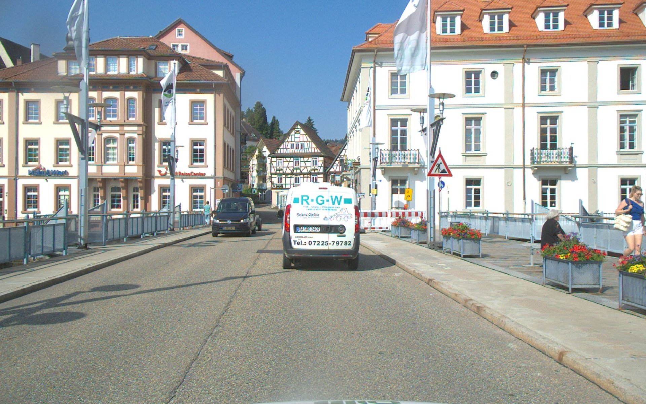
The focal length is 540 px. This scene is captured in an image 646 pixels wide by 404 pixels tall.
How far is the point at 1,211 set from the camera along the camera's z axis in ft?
141

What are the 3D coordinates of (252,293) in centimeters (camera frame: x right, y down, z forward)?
(-124, 147, 889)

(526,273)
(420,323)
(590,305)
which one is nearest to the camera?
(420,323)

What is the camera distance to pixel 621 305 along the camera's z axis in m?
7.37

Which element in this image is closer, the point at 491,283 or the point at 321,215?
the point at 491,283

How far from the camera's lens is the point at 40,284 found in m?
9.57

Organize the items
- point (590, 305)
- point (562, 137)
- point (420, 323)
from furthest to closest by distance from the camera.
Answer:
point (562, 137)
point (590, 305)
point (420, 323)

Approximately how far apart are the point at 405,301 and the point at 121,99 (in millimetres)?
38732

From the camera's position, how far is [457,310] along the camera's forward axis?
762cm

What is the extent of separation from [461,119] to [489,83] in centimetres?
267

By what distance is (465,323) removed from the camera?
6.89m

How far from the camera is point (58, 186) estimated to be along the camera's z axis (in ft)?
140

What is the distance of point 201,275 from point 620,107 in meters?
29.8

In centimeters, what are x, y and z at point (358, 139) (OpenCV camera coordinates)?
(206, -380, 3656)

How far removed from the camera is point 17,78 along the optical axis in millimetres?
43003

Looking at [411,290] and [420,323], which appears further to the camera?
[411,290]

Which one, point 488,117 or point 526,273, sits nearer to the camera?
point 526,273

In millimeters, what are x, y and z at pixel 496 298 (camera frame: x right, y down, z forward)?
(2503, 1406, 8075)

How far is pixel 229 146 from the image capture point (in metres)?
47.3

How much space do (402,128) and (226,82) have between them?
15907mm

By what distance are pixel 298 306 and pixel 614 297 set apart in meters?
4.66

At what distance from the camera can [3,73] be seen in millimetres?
44757

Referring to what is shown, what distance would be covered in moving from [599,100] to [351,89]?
18.2 m
